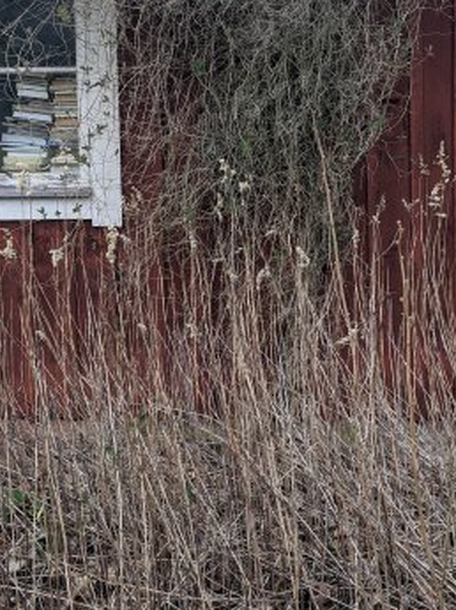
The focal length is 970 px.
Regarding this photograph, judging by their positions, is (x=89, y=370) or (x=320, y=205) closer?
(x=89, y=370)

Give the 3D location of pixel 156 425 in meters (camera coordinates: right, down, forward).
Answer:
(-0.24, 0.40, 3.38)

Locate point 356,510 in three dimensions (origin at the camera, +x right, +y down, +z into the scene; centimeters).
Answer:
(41, 65, 318)

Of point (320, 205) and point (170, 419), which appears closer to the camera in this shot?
point (170, 419)

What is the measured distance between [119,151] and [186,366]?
1.32 metres

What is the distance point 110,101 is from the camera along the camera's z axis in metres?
4.92

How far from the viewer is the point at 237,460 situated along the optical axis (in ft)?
10.9

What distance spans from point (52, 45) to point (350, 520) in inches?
124

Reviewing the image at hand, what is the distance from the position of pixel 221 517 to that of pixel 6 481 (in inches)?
35.1

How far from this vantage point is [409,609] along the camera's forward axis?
315 centimetres

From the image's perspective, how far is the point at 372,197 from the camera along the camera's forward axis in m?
5.02

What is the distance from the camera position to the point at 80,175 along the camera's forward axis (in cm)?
513

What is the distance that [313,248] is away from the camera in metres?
4.81

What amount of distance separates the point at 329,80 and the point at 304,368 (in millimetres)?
1827

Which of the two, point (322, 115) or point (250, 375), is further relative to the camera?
point (322, 115)

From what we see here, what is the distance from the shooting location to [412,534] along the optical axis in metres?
3.22

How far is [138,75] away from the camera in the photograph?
4829 mm

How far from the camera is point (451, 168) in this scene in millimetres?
5023

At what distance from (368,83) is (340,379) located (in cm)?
147

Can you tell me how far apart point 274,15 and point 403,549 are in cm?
256

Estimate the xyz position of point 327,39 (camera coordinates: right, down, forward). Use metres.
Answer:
(0.48, -1.27, 4.57)
